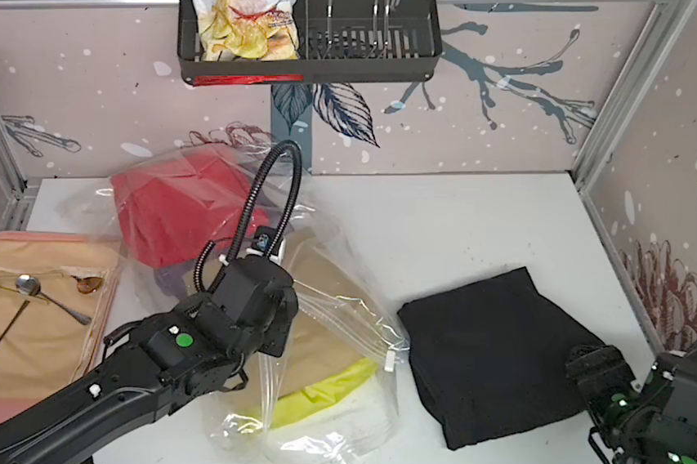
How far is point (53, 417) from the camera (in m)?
0.47
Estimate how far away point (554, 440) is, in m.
0.87
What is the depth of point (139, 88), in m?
1.13
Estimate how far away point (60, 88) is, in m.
1.11
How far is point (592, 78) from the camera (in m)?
1.12
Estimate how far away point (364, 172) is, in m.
1.27
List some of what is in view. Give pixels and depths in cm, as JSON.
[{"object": "pink tray with beige mat", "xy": [33, 311], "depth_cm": 102.7}]
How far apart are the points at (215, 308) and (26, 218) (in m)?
0.75
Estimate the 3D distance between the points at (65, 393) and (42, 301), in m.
0.59
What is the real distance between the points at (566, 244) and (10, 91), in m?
1.10
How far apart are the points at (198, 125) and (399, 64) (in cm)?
43.9
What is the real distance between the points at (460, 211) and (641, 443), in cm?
62.9
